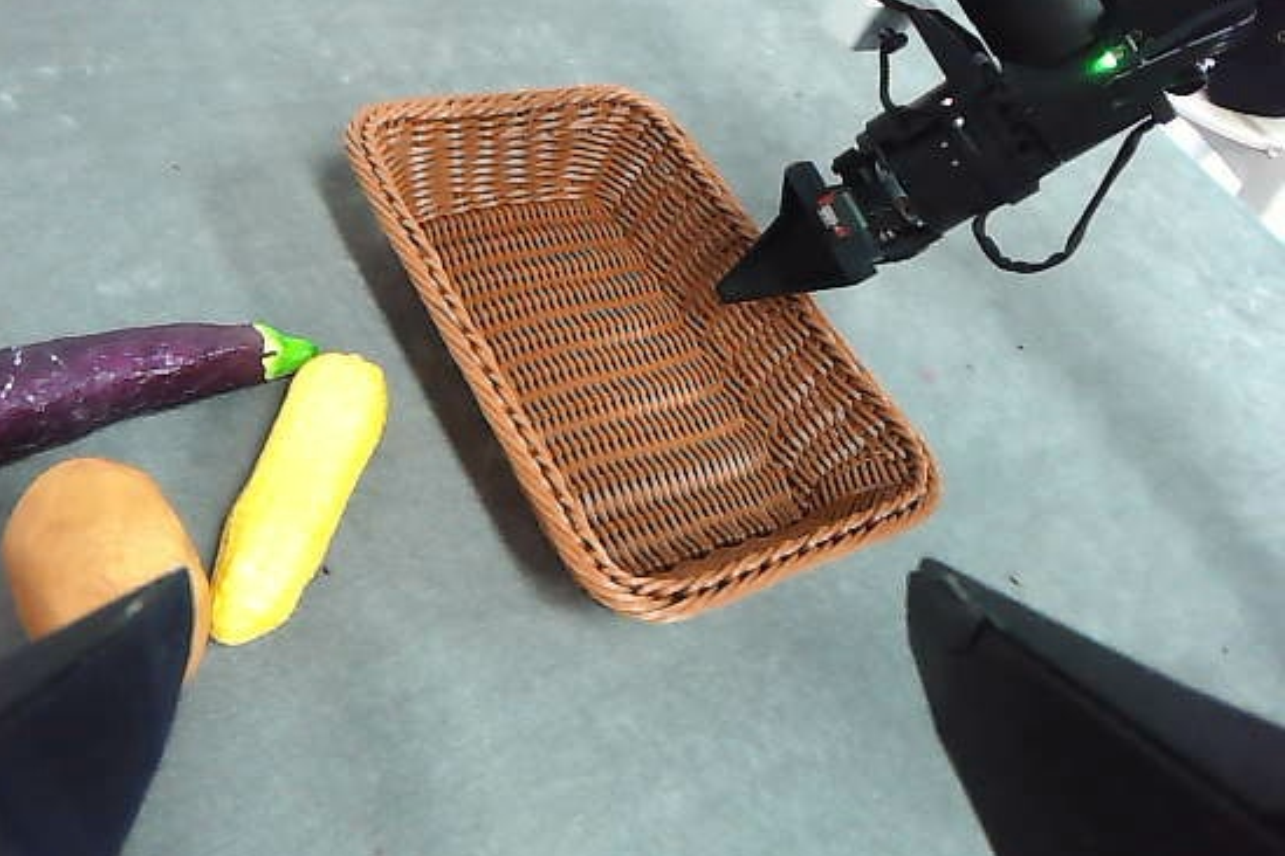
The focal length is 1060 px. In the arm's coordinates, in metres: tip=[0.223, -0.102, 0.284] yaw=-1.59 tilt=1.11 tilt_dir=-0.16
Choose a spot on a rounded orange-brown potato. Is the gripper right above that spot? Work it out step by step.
Rounded orange-brown potato: pixel (97, 529)
Where the gripper would land: below the picture
Gap right in the picture ≈ -0.094 m
Gap up in the picture ≈ 0.130 m
Picture right, in the arm's axes = (cos(yaw), sin(yaw)) = (cos(-1.59), sin(-1.59)) = (-0.019, -1.000)
Picture up, in the arm's axes = (-sin(yaw), cos(yaw)) = (1.000, -0.019)
Move = gap right · picture right + gap up · picture up = -0.094 · (-0.019, -1.000) + 0.130 · (1.000, -0.019) = (0.132, 0.092) m
New position = tip + move = (0.223, -0.102) + (0.132, 0.092) = (0.355, -0.010) m
Distance to move = √(0.132² + 0.092²) = 0.161 m
Lined up (within 0.02 m)? 0.161 ≥ 0.02, so no
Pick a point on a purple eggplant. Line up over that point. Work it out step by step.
Purple eggplant: pixel (8, 405)
Where the gripper would land: below the picture
Gap right in the picture ≈ -0.141 m
Gap up in the picture ≈ 0.188 m
Picture right, in the arm's axes = (cos(yaw), sin(yaw)) = (cos(-1.59), sin(-1.59)) = (-0.019, -1.000)
Picture up, in the arm's axes = (-sin(yaw), cos(yaw)) = (1.000, -0.019)
Move = gap right · picture right + gap up · picture up = -0.141 · (-0.019, -1.000) + 0.188 · (1.000, -0.019) = (0.191, 0.137) m
New position = tip + move = (0.223, -0.102) + (0.191, 0.137) = (0.414, 0.035) m
Distance to move = √(0.191² + 0.137²) = 0.235 m
Lined up before moving (within 0.02 m)? 0.235 ≥ 0.02, so no
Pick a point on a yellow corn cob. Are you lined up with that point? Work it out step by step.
Yellow corn cob: pixel (326, 431)
Where the gripper would land: below the picture
Gap right in the picture ≈ -0.028 m
Gap up in the picture ≈ 0.201 m
Picture right, in the arm's axes = (cos(yaw), sin(yaw)) = (cos(-1.59), sin(-1.59)) = (-0.019, -1.000)
Picture up, in the arm's axes = (-sin(yaw), cos(yaw)) = (1.000, -0.019)
Move = gap right · picture right + gap up · picture up = -0.028 · (-0.019, -1.000) + 0.201 · (1.000, -0.019) = (0.202, 0.024) m
New position = tip + move = (0.223, -0.102) + (0.202, 0.024) = (0.425, -0.078) m
Distance to move = √(0.202² + 0.024²) = 0.203 m
Lined up (within 0.02 m)? 0.203 ≥ 0.02, so no
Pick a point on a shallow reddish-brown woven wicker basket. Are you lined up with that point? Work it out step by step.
Shallow reddish-brown woven wicker basket: pixel (705, 447)
Where the gripper would land: below the picture
Gap right in the picture ≈ 0.153 m
Gap up in the picture ≈ 0.257 m
Picture right, in the arm's axes = (cos(yaw), sin(yaw)) = (cos(-1.59), sin(-1.59)) = (-0.019, -1.000)
Picture up, in the arm's axes = (-sin(yaw), cos(yaw)) = (1.000, -0.019)
Move = gap right · picture right + gap up · picture up = 0.153 · (-0.019, -1.000) + 0.257 · (1.000, -0.019) = (0.254, -0.158) m
New position = tip + move = (0.223, -0.102) + (0.254, -0.158) = (0.477, -0.260) m
Distance to move = √(0.254² + (-0.158)²) = 0.299 m
Lined up (within 0.02 m)? 0.299 ≥ 0.02, so no
